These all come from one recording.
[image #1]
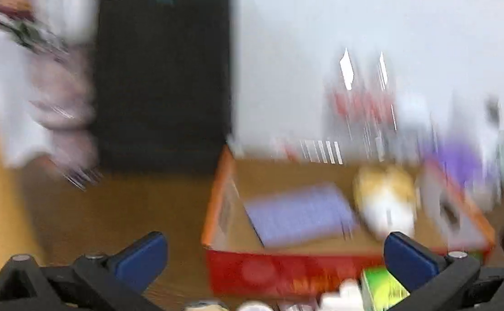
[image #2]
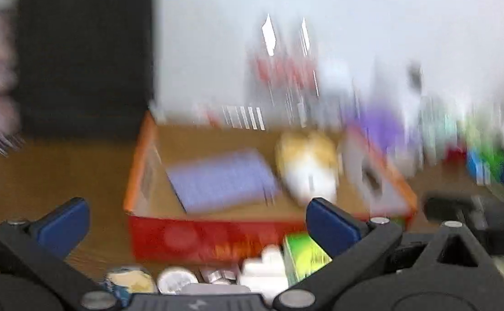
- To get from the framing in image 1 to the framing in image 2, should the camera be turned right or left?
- Right.
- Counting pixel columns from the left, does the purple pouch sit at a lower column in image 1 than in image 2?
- No.
